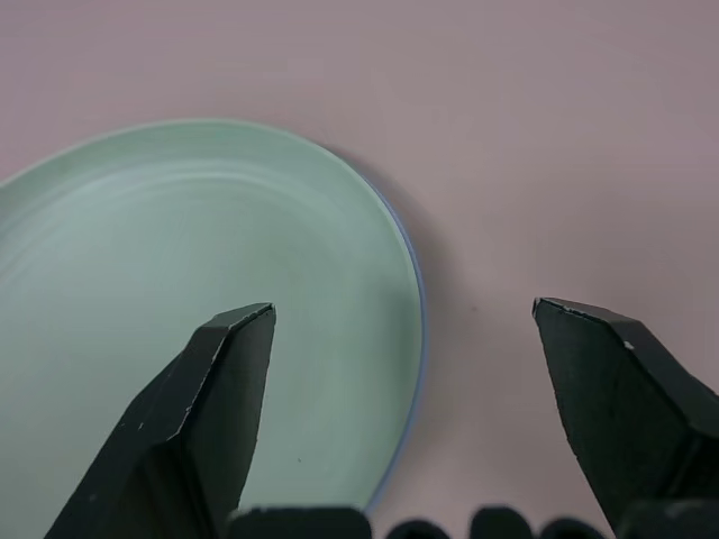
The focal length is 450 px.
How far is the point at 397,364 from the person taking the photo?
0.15 meters

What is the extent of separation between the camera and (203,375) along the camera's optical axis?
0.07m

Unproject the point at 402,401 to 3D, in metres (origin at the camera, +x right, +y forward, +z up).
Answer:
(0.015, 0.138, -0.041)

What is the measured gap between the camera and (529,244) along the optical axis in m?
0.17

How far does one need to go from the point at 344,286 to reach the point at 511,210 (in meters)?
0.07

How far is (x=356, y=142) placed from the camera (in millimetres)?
201

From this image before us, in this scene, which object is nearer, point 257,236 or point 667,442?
point 667,442

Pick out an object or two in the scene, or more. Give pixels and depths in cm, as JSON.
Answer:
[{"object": "blue plate", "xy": [418, 338], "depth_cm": 14.5}]

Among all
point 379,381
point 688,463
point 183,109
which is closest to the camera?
point 688,463

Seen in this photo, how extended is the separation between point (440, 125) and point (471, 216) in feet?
0.16

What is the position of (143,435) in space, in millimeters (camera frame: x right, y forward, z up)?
(-29, 61, -23)

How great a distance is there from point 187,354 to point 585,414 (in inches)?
2.85

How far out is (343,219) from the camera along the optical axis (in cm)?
17.3

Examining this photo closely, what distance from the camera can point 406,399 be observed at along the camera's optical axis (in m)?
0.14

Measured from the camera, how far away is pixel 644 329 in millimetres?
76

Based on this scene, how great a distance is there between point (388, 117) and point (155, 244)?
118 millimetres

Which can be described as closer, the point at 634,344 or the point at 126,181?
the point at 634,344

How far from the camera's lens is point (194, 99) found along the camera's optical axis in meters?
0.22
